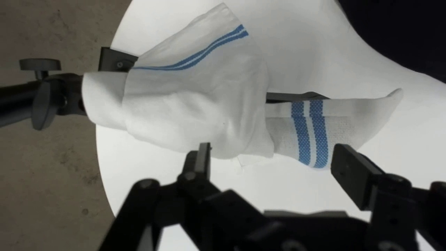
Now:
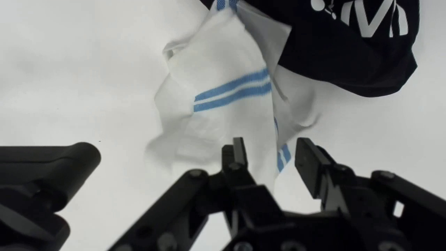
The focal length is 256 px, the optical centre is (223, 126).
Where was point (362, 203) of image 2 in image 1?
on the gripper
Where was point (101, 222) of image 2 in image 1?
hidden
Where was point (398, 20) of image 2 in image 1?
out of view
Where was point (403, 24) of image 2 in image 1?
out of view
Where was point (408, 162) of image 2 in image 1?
out of view
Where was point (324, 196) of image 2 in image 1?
on the gripper
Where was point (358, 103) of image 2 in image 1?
out of view
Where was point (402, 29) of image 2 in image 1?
out of view
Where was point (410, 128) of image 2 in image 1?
out of view
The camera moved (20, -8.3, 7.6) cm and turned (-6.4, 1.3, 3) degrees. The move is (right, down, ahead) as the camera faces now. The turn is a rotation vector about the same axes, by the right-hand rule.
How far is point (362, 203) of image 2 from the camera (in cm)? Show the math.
Match in image 1: it moves with the camera, so can't triangulate
Estimated depth: about 9.5 cm
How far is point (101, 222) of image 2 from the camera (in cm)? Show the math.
Match in image 1: hidden, so can't triangulate
Estimated depth: about 45.3 cm
